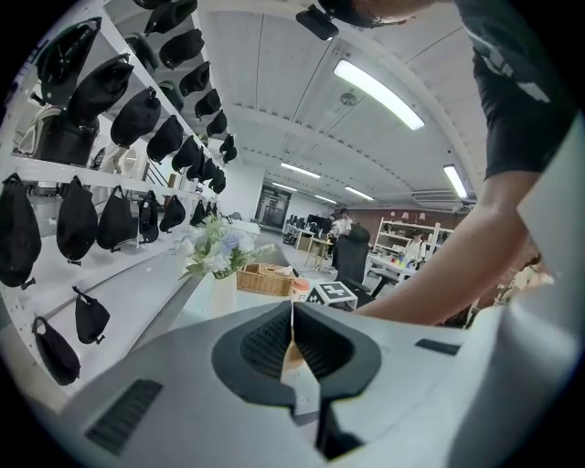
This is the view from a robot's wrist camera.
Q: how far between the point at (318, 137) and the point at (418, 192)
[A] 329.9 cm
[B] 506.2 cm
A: [A]
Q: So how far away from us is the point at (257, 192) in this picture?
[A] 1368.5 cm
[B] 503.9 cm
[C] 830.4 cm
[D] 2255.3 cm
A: [B]
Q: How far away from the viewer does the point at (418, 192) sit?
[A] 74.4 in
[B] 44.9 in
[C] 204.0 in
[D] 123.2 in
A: [D]
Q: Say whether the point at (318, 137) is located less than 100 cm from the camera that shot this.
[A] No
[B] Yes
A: [A]
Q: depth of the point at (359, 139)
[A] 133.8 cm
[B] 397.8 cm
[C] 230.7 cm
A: [C]
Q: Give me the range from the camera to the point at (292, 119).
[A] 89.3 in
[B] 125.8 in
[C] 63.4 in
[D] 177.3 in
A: [A]
